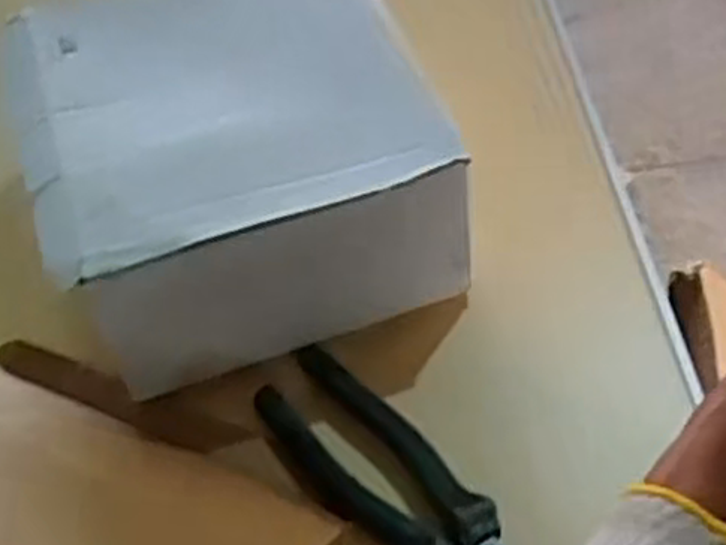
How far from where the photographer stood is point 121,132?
54.6 centimetres

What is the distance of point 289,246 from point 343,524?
146mm

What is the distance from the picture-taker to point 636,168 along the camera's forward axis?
2.022m

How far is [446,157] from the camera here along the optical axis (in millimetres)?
523

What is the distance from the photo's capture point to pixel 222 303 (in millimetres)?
571

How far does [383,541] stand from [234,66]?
0.257 metres

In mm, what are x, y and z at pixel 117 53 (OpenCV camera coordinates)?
(-136, -121, 583)

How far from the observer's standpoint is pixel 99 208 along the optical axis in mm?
508

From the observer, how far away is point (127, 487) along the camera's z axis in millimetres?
478

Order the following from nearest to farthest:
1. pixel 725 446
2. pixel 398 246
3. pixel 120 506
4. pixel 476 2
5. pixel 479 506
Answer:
1. pixel 725 446
2. pixel 120 506
3. pixel 479 506
4. pixel 398 246
5. pixel 476 2

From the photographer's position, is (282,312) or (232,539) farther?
(282,312)

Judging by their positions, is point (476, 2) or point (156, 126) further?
point (476, 2)

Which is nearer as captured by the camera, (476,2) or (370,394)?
(370,394)

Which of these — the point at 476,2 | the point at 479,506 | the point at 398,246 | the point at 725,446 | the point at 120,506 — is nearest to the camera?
the point at 725,446

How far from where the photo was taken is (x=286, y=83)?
0.560m

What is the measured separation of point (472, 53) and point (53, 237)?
1.087 m

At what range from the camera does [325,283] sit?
0.578 meters

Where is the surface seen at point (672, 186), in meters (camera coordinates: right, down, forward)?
(0.576, -0.160, 1.955)

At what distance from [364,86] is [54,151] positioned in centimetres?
16.5

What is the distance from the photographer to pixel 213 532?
1.554 feet

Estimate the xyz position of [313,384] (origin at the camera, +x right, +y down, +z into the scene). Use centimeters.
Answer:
(-2.6, 5.9, 56.6)

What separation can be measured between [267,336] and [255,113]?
0.401 feet

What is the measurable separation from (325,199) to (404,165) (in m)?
0.044
